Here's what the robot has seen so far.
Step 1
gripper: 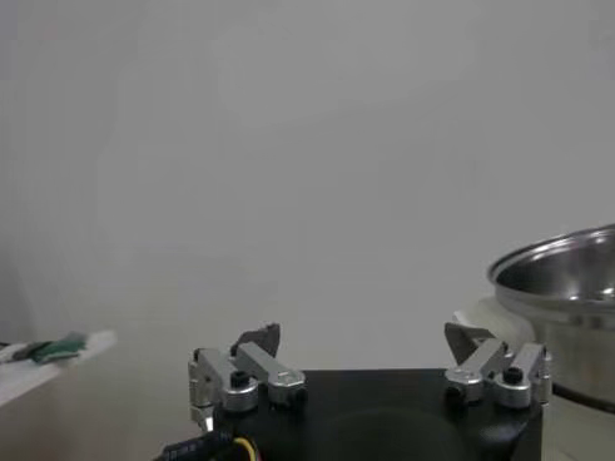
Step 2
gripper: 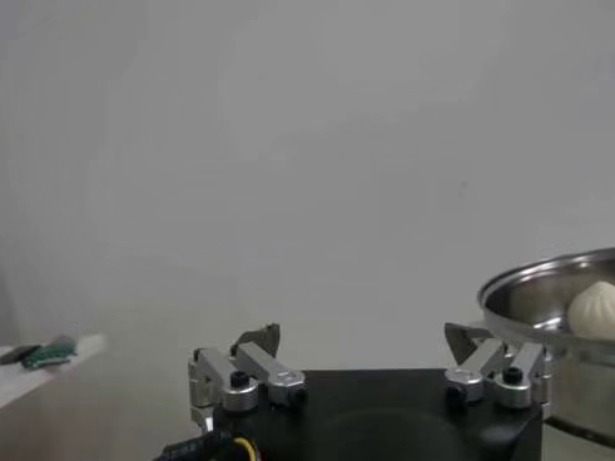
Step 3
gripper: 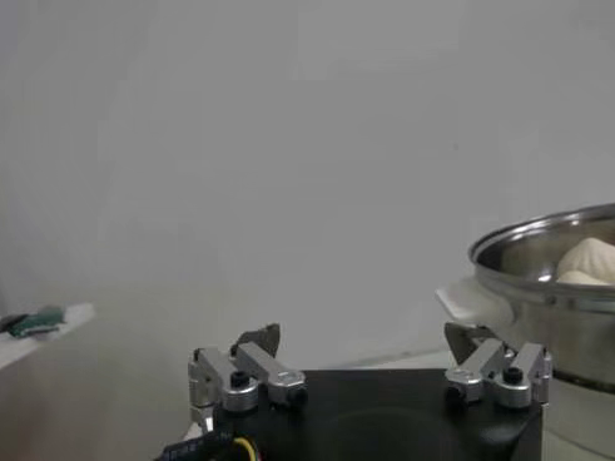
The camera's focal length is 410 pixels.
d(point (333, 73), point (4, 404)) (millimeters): 825
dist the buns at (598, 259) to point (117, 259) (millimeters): 694
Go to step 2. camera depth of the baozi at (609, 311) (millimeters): 383
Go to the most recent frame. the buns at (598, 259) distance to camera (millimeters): 392
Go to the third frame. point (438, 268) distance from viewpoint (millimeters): 653
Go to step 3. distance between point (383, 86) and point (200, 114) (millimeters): 290
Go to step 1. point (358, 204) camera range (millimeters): 646
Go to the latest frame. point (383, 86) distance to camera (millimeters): 621
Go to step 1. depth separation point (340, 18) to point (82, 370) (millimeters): 130
